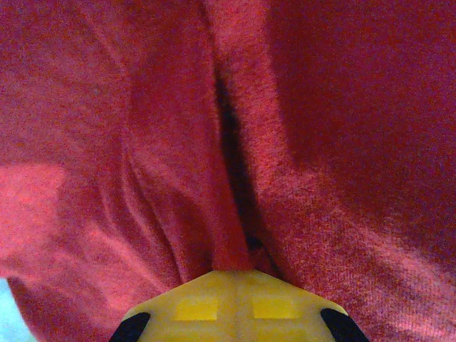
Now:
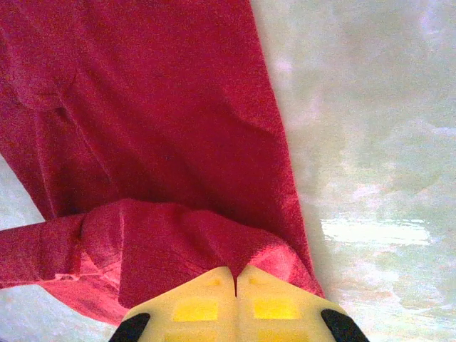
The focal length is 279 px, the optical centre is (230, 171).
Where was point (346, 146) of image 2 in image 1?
out of view
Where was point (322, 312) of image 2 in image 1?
on the gripper
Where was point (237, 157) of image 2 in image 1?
out of view
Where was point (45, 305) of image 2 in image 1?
out of view
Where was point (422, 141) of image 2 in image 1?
out of view
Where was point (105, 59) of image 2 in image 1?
out of view
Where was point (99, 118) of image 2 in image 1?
out of view
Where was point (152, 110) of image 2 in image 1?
out of view
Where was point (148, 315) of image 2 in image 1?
on the gripper
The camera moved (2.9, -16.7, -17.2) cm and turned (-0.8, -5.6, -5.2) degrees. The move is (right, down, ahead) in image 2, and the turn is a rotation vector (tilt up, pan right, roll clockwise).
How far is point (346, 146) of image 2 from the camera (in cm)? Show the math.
Same point in image 1: out of view, so can't triangulate
Depth by eye ≈ 12.5 cm
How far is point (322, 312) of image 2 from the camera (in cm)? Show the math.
Same point in image 1: it moves with the camera, so can't triangulate
Depth by eye ≈ 6.2 cm
